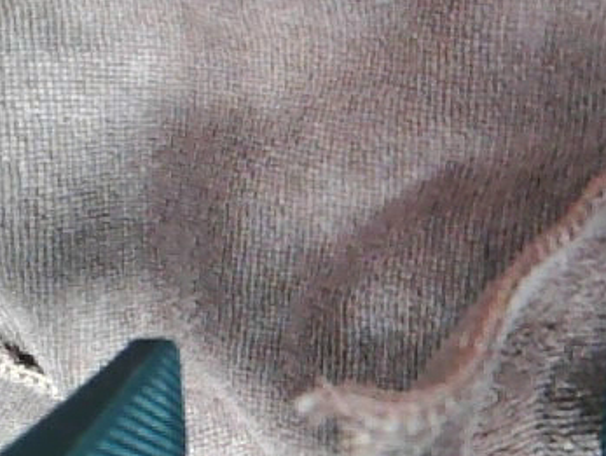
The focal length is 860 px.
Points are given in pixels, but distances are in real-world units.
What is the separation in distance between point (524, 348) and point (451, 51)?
0.048 meters

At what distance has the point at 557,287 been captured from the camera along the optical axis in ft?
0.418

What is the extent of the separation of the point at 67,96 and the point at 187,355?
5.2cm

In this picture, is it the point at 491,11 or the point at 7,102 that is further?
the point at 7,102

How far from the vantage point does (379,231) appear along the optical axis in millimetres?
146

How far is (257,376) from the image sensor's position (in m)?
0.159

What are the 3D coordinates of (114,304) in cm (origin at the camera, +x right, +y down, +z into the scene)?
(-3.6, 1.4, 17.2)

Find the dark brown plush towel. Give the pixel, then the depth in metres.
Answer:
(353,100), 0.142 metres

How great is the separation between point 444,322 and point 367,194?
0.025 metres

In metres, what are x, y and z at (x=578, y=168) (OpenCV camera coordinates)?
(0.043, -0.009, 0.130)

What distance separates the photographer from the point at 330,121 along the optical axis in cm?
14.4

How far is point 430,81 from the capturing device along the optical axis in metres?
0.136

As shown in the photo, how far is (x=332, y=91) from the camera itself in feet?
0.470

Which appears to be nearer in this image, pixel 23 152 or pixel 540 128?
pixel 540 128

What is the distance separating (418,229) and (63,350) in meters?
0.078

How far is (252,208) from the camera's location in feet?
0.499

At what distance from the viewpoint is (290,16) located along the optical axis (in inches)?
5.58
